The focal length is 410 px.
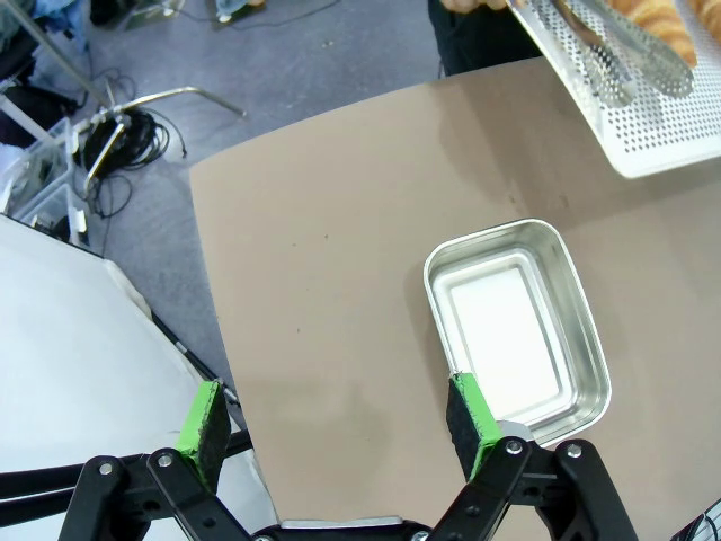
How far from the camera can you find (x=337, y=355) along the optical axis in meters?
0.381

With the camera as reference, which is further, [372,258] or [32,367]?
[32,367]

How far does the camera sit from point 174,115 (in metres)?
1.788

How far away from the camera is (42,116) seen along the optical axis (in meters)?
1.753

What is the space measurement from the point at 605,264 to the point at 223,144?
167.6cm

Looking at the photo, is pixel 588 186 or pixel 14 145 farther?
pixel 14 145

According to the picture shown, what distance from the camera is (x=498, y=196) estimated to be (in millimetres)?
401

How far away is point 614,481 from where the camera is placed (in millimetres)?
312

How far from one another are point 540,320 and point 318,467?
252 millimetres

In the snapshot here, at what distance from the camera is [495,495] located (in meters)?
0.080

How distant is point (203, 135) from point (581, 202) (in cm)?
173.5

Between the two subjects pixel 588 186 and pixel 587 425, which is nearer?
pixel 587 425

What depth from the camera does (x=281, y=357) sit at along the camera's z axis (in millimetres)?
386

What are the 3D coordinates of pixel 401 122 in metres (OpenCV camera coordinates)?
(0.057, -0.178, 0.438)

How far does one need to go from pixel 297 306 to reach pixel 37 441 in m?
0.633

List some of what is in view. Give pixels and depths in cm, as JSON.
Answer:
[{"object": "empty steel tub", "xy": [513, 327], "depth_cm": 36.4}, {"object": "table", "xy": [327, 248], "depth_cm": 40.9}]

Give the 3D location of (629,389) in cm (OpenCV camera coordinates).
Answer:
(27.8, 11.0, 33.4)

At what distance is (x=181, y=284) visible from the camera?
5.420ft
